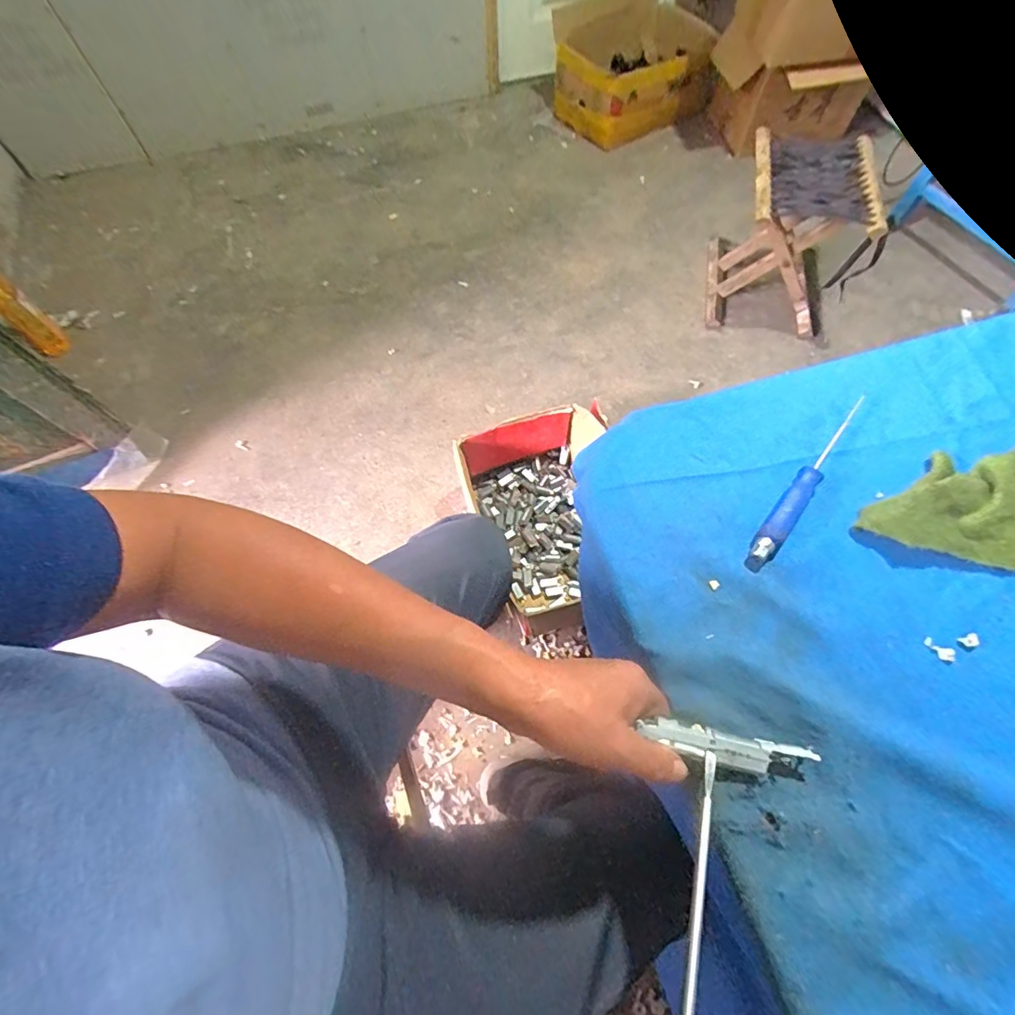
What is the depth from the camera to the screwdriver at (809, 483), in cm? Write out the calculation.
Edges: (864, 396), (748, 569)
True size parallel to the image plane ≈ 16.8 cm
Size in the image = √((864 - 748)² + (569 - 396)²) = 208 px
Focal length ≈ 490 px
Distance = focal length · true size / size in the image = 490 · 16.8 / 208 = 39.6 cm
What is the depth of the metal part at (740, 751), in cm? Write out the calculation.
Edges: (639, 723), (820, 762)
True size parallel to the image plane ≈ 11.7 cm
Size in the image = √((820 - 639)² + (762 - 723)²) = 185 px
Distance = focal length · true size / size in the image = 490 · 11.7 / 185 = 31.0 cm
